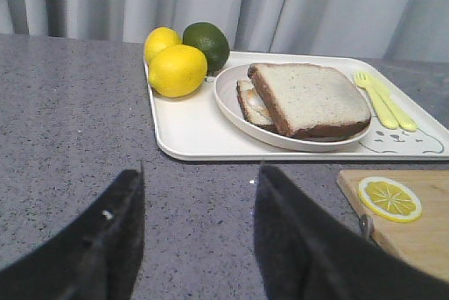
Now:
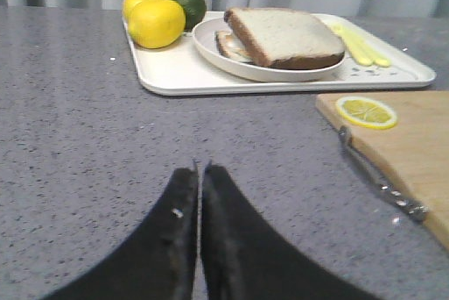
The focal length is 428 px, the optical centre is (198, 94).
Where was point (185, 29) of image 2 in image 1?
[207, 74]
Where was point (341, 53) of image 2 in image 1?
[367, 120]
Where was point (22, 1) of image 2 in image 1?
[43, 30]
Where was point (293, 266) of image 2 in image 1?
on the gripper
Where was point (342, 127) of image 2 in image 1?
[363, 216]
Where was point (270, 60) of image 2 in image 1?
[292, 130]
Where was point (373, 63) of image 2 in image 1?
[399, 126]
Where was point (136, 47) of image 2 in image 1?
[155, 96]
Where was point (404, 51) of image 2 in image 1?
[432, 110]
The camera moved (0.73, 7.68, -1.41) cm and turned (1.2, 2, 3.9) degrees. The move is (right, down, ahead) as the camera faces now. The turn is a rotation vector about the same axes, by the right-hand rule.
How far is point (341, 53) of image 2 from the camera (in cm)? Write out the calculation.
In image 1: (367, 120)
Lens distortion: small
With the camera's turn undone = (367, 120) rotated by (-1.2, -2, -3.9) degrees = (352, 118)
Disparity in y = 118 - 53 = 65 px
Pixels from centre = 118 - 94 = 24 px
Depth = (focal length * move down - pixels from centre * move ahead) / disparity = (428 * 7.68 - 24 * (-1.41)) / 65 = (3287.04 - (-33.84)) / 65 = 3320.88 / 65 = 51.1 cm
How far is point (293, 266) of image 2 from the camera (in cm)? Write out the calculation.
In image 1: it moves with the camera, so can't triangulate
Estimated depth ~ 7.1 cm
